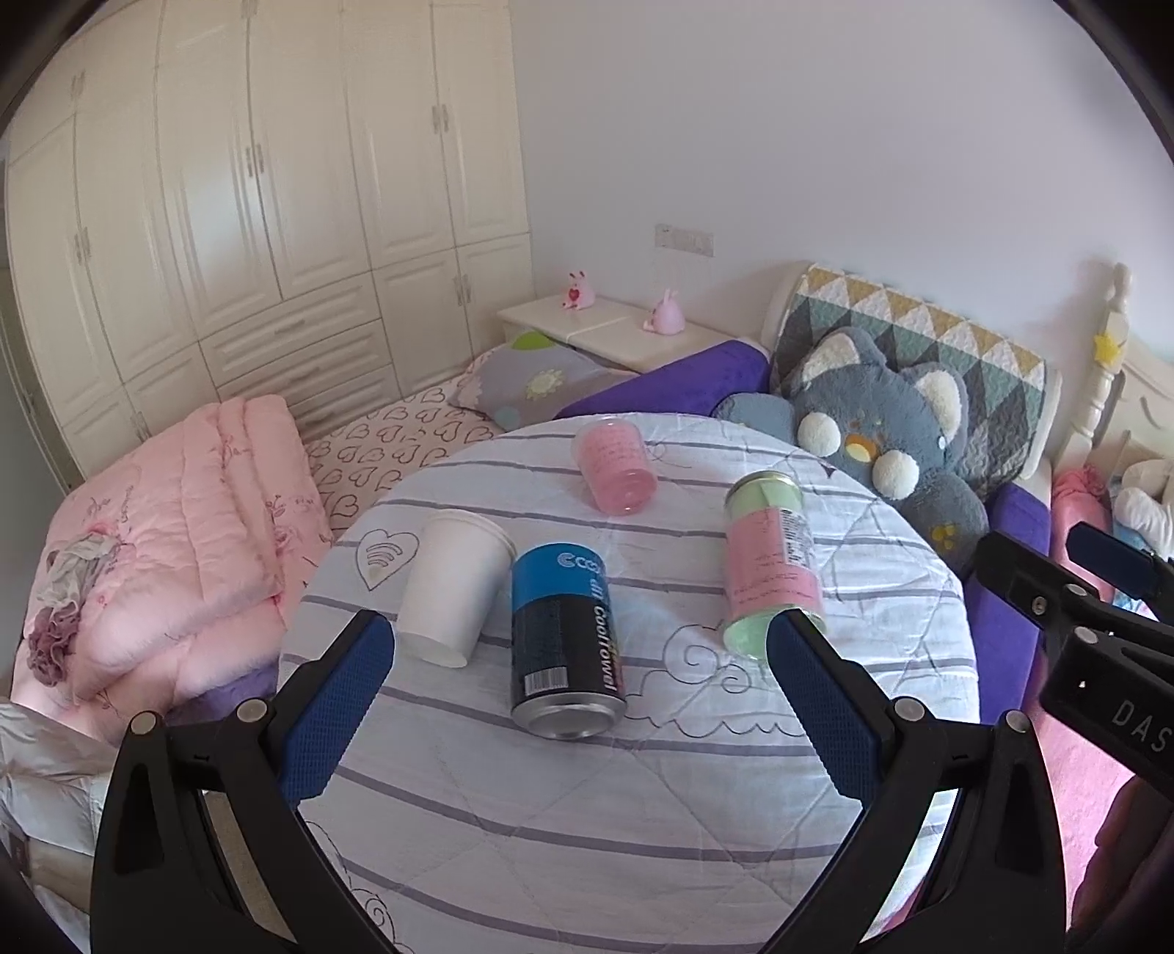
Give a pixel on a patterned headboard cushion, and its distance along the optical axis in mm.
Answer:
918,338, 724 millimeters
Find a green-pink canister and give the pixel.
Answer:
771,562
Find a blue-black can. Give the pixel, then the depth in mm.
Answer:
566,639, 235 millimeters
